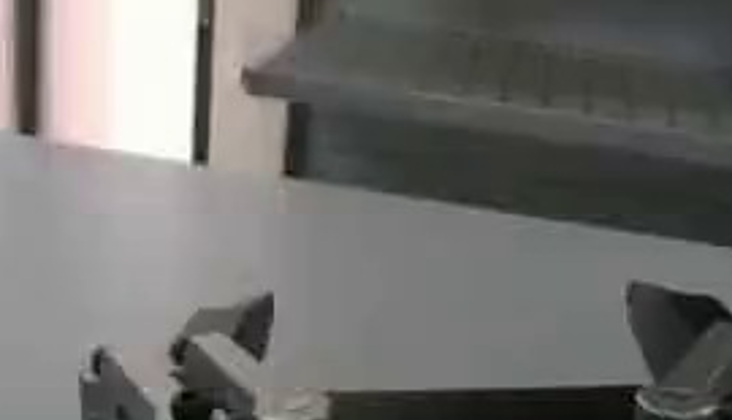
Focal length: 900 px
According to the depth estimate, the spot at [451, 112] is 118.2cm from the camera.
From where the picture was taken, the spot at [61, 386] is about 42.9cm away.
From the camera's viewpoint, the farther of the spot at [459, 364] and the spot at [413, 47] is the spot at [413, 47].
